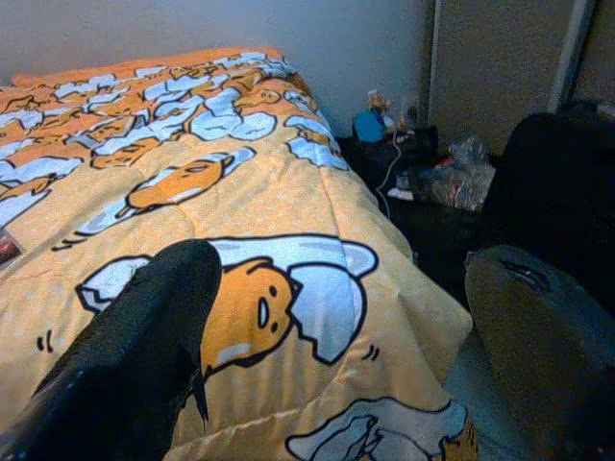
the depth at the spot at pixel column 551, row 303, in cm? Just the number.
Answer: 7.0
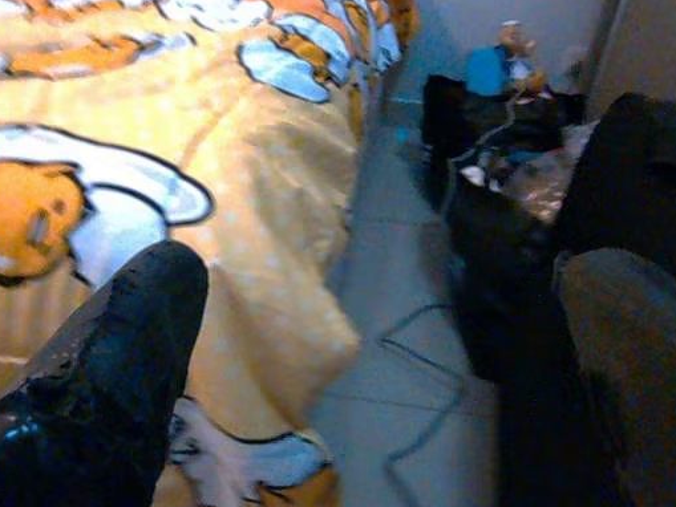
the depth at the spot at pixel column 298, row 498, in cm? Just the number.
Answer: 51.6
